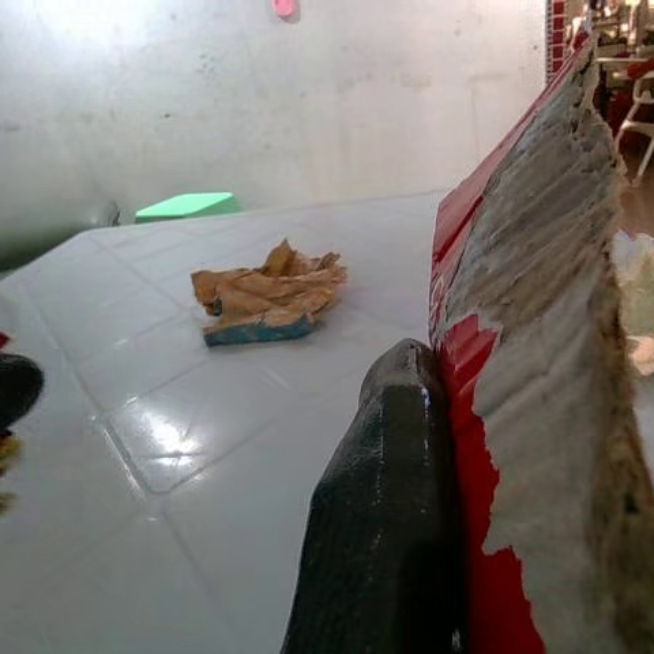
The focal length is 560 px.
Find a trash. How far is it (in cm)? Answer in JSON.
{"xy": [274, 300], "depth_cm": 50.0}
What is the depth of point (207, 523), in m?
0.283
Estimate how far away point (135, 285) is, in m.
0.640
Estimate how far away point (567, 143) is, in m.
0.081
